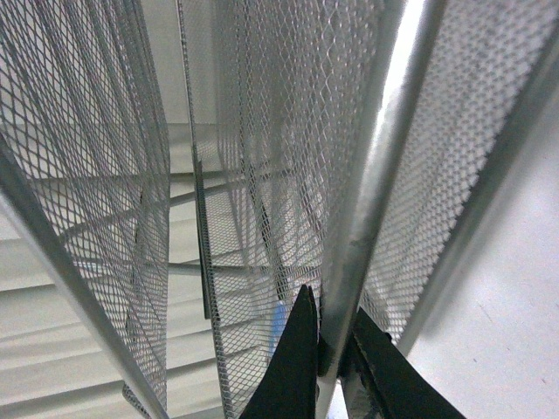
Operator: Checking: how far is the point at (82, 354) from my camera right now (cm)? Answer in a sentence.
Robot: The z-distance from the camera to the point at (82, 354) is 64.5 cm.
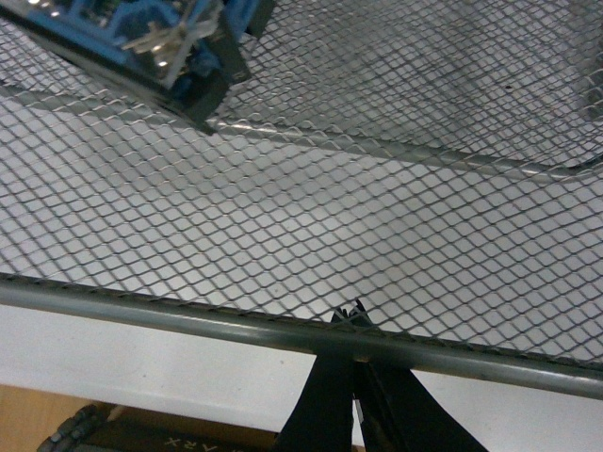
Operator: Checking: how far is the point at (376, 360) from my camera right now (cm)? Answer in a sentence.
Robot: The z-distance from the camera to the point at (376, 360) is 7.6 cm.
